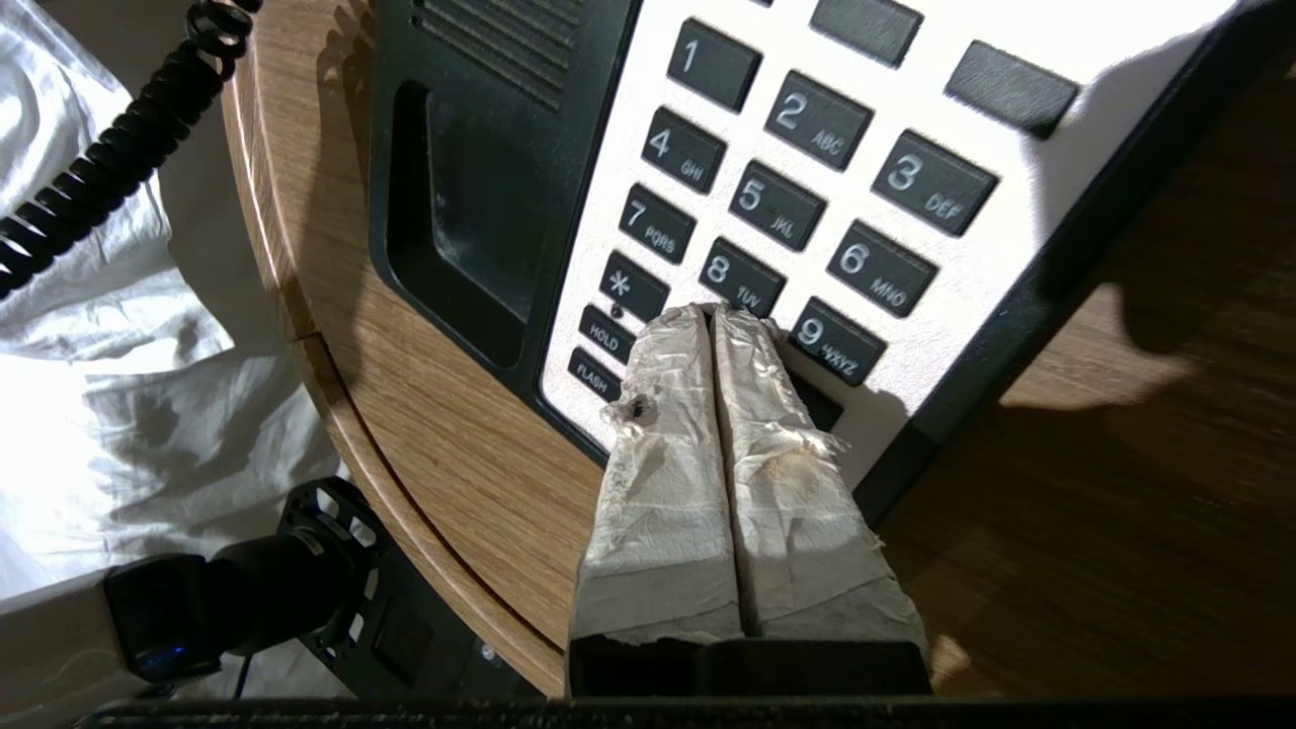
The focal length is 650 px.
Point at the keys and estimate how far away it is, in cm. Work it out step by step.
Pixel: (768, 201)
Edges: (739, 186), (814, 228)
Apparent size = √((814 − 739)² + (228 − 186)²) = 86 px
Actual size ≈ 1.5 cm
Distance from the camera = focal length × actual size ÷ apparent size = 650 × 1.5 ÷ 86 = 11.3 cm
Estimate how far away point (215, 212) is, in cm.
53.2
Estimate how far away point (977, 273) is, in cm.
9.3
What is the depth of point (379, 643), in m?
0.529
